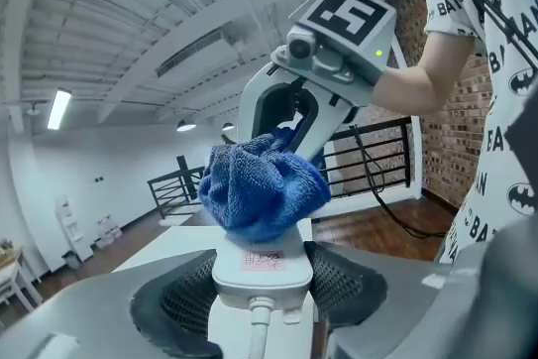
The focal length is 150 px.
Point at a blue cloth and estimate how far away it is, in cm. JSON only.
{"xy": [257, 189], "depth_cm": 9.1}
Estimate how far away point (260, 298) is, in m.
0.061
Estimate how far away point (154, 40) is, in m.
1.554
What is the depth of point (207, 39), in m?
1.792
